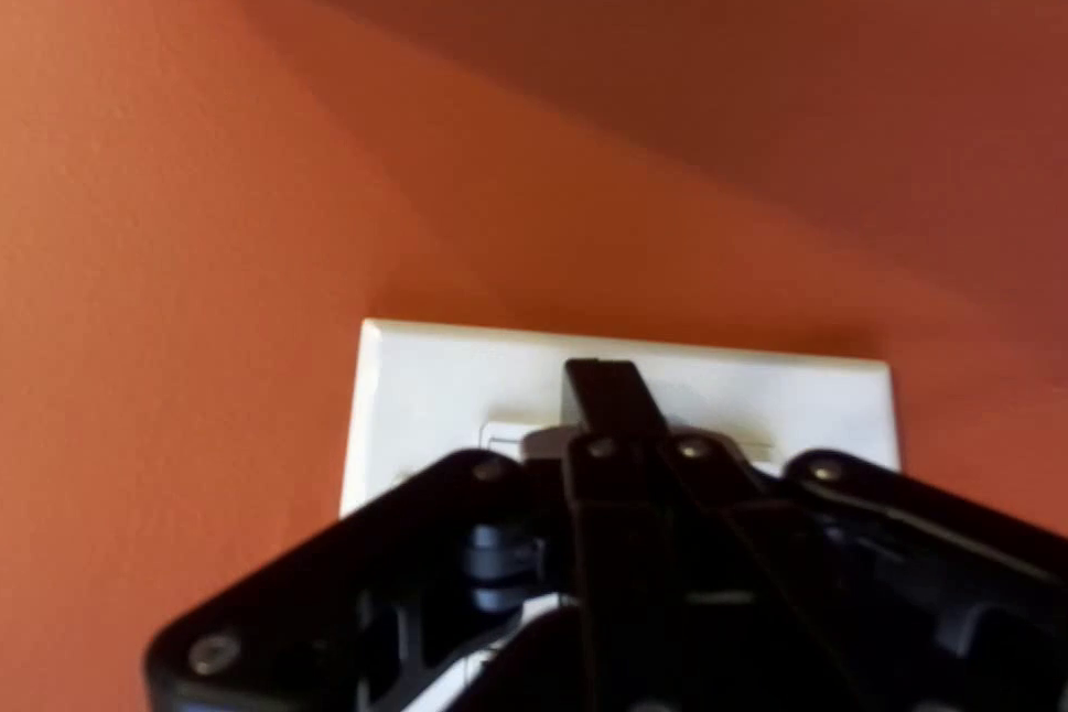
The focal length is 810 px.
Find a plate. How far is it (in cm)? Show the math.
Location: (425, 370)
Opposite edges: (350, 418), (889, 373)
Span in the image = sqrt((889 - 350)^2 + (418 - 373)^2) = 541 px
Real span ≈ 12.4 cm
Distance from the camera = focal length * real span / span in the image = 810 * 12.4 / 541 = 18.6 cm
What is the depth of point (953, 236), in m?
0.200
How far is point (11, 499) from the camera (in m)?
0.174
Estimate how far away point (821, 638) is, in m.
0.081
